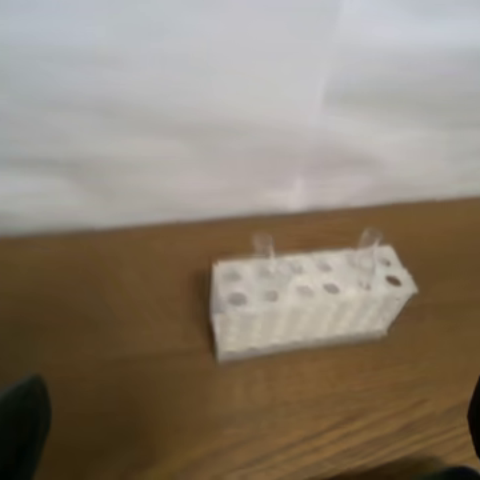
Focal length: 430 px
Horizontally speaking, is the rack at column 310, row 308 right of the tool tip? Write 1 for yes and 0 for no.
1

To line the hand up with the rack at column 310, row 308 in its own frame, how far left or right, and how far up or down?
3.1 cm to the right and 14.2 cm down

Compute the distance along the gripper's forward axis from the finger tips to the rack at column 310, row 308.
23.6 cm

